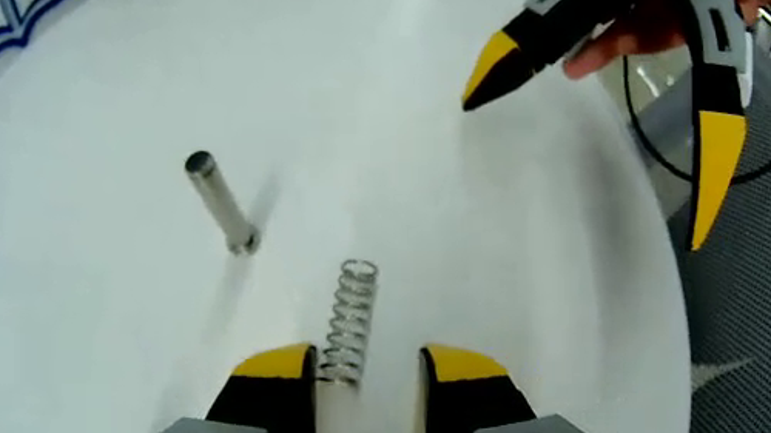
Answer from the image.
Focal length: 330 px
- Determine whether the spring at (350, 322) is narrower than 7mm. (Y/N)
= N.
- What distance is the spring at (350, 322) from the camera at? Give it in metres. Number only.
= 0.128
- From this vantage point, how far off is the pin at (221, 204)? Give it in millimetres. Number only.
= 117
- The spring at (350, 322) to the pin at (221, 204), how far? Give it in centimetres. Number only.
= 7.0
